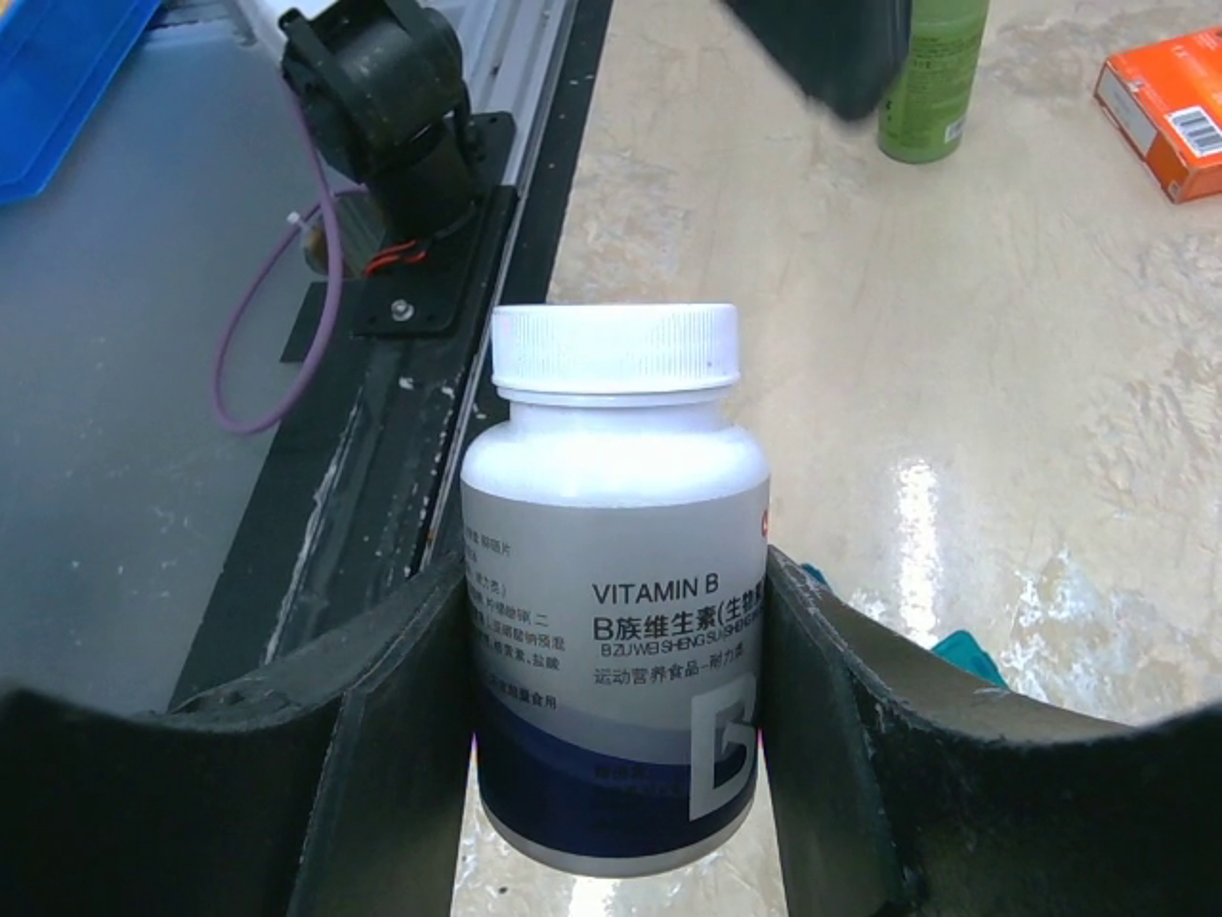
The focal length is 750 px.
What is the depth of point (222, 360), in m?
0.48
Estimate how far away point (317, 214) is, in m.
0.53
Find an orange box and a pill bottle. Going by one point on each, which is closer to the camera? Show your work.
Orange box: pixel (1159, 90), depth: about 40.5 cm
Pill bottle: pixel (617, 497), depth: about 10.0 cm
Depths: 10.0 < 40.5
Closer to the camera: pill bottle
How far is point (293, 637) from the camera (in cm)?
37.7
